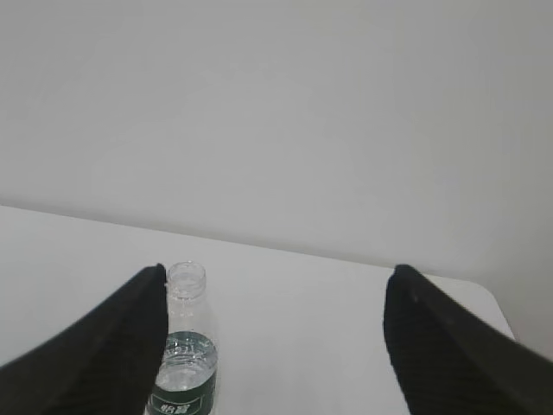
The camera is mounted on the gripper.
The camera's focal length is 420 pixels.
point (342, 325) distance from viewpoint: 53.5 centimeters
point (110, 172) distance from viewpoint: 62.5 centimeters
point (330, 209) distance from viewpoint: 62.6 centimeters
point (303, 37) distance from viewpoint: 49.7 centimeters
